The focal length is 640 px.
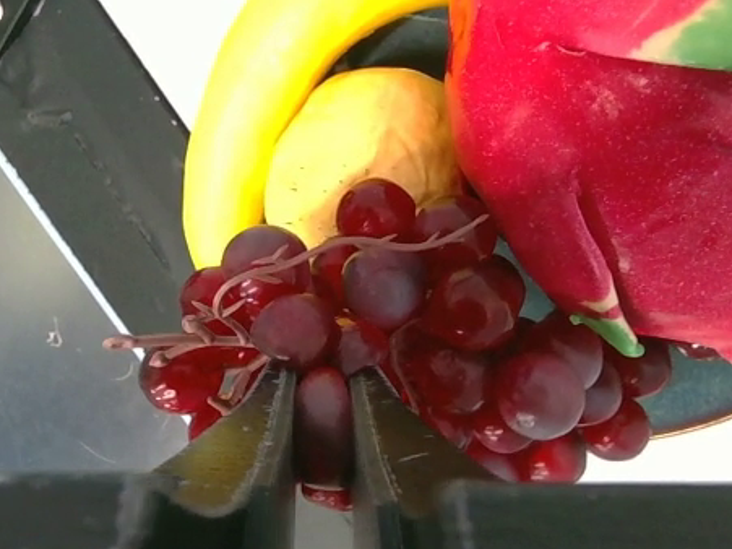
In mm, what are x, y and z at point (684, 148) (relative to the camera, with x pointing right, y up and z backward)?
(59, 23, -120)

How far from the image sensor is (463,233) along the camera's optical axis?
149 mm

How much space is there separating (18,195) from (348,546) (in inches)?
11.01

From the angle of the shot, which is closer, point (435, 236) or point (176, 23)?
point (435, 236)

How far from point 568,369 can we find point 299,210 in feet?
0.303

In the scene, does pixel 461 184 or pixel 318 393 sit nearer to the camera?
pixel 318 393

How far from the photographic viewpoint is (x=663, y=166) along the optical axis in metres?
0.123

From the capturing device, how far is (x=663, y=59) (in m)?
0.114

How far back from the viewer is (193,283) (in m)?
0.148

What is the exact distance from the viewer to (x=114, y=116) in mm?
307

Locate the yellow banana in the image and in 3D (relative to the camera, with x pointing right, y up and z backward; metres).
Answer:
(291, 33), at (-0.023, 0.073, -0.193)

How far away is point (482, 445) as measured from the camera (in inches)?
6.00

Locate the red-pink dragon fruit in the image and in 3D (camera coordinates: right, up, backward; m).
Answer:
(650, 122), at (0.053, 0.028, -0.122)

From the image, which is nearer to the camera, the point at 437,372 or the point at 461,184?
the point at 437,372

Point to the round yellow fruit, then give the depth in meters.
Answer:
(354, 140), 0.183 meters

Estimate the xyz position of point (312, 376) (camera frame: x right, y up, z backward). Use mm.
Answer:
(-11, -20, -124)

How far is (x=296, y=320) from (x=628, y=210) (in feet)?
0.230

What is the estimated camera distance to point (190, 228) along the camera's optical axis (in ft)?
0.765

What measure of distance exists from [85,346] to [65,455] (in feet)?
0.384

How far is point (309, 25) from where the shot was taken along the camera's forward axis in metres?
0.191
